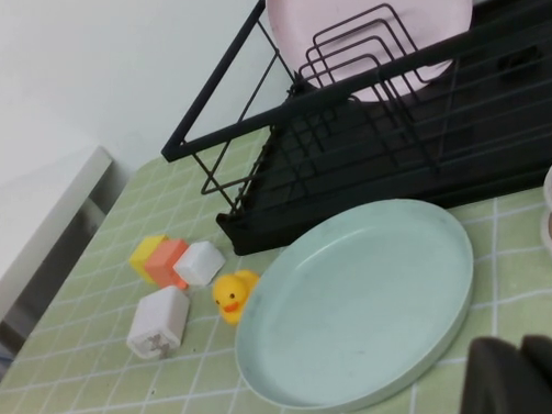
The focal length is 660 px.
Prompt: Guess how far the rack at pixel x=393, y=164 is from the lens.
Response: Depth: 56.1cm.

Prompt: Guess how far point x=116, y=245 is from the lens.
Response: Depth: 77.5cm.

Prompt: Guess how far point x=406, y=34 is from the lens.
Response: Depth: 62.6cm.

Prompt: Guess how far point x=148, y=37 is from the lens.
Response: Depth: 86.0cm.

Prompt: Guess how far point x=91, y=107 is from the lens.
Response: Depth: 97.0cm.

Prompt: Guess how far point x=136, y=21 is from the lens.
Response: Depth: 84.7cm.

